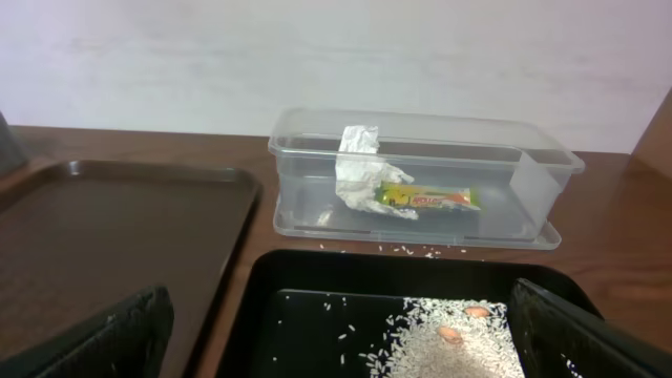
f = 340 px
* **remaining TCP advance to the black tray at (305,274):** 7 inches.
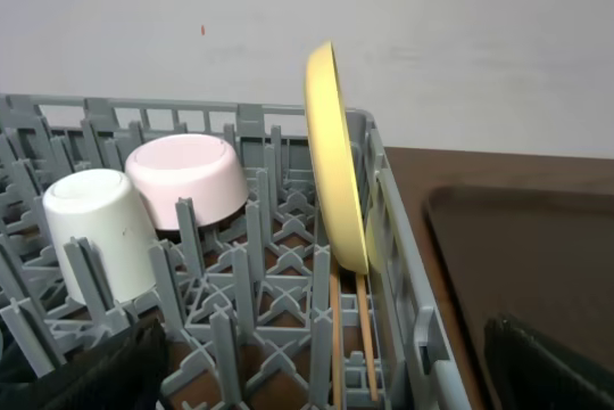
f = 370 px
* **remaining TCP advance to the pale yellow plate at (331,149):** 7 inches.
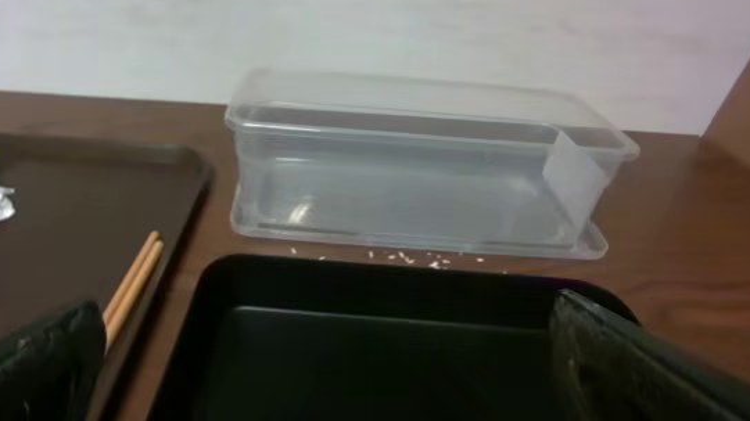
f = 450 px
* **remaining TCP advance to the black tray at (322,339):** 6 inches.
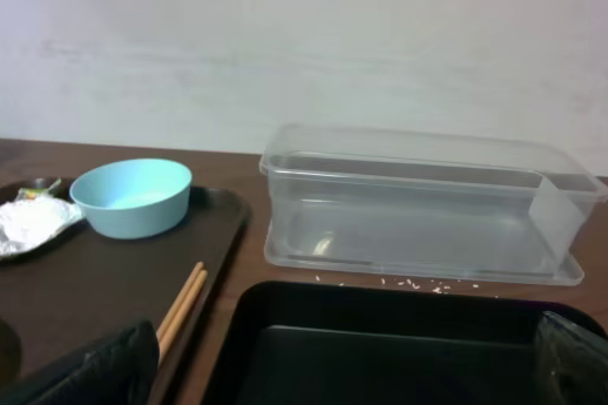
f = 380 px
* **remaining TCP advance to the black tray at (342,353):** 6 inches.
